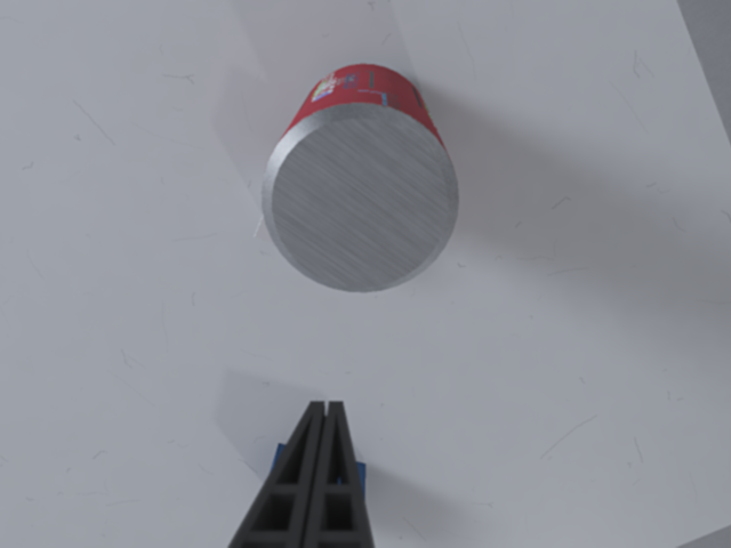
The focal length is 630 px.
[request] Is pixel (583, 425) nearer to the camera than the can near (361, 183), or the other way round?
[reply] That's the can near (361, 183).
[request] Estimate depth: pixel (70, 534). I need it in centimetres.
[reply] It's roughly 43.5 cm from the lens.
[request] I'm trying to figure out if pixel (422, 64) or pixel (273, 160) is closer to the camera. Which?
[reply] Pixel (273, 160), it seems.
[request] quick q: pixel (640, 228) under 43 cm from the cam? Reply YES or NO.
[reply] YES
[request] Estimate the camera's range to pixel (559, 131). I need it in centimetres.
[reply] About 31.8 cm.
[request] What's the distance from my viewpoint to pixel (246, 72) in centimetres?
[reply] Maybe 30.9 cm.
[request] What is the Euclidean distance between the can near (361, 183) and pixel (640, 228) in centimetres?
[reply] Just about 20.1 cm.
